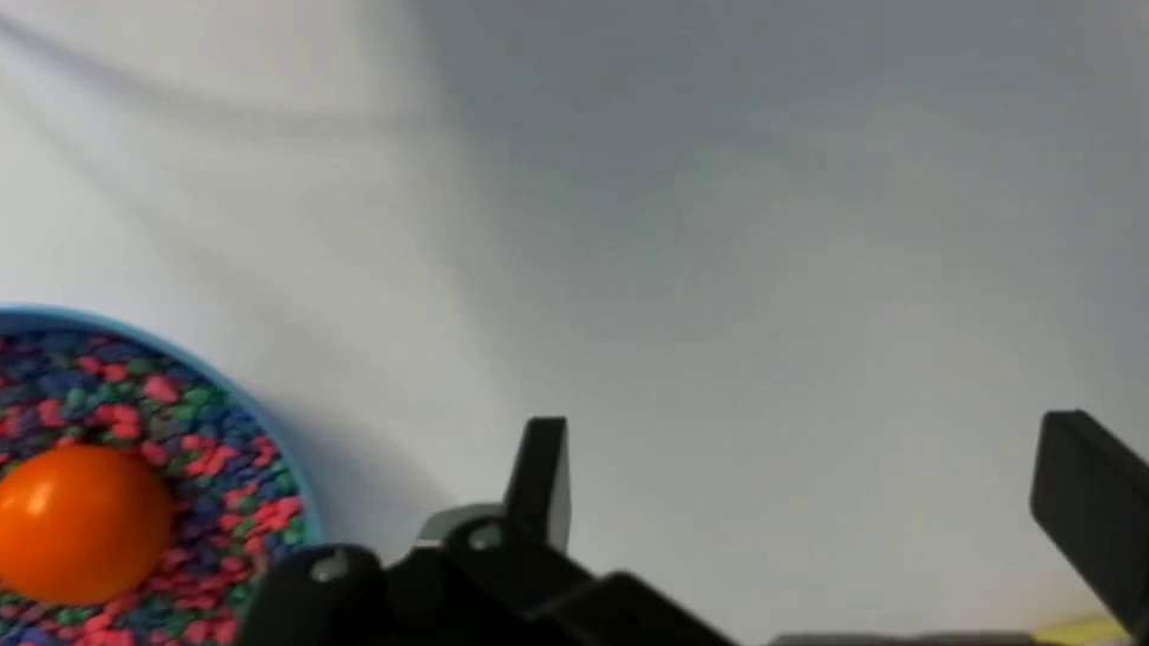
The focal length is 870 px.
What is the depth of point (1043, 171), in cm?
36.1
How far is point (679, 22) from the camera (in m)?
0.329
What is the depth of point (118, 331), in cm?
27.3
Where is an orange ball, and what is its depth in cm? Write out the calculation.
Location: (78, 507)
Edge pixels: (75, 447), (75, 604)
Apparent size = 604 - 447 = 157 px
Physical size ~ 4.9 cm
Distance = focal length * physical size / apparent size = 870 * 4.9 / 157 = 27.2 cm
